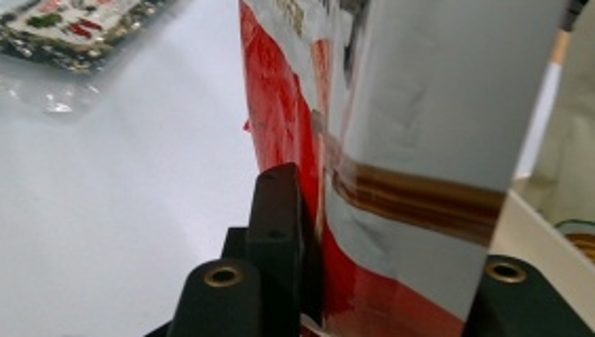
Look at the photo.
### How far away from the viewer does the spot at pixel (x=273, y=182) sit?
97 mm

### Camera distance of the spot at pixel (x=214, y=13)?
465 mm

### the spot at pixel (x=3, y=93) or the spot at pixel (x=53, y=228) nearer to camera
the spot at pixel (x=53, y=228)

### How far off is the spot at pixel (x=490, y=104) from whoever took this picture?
45 mm

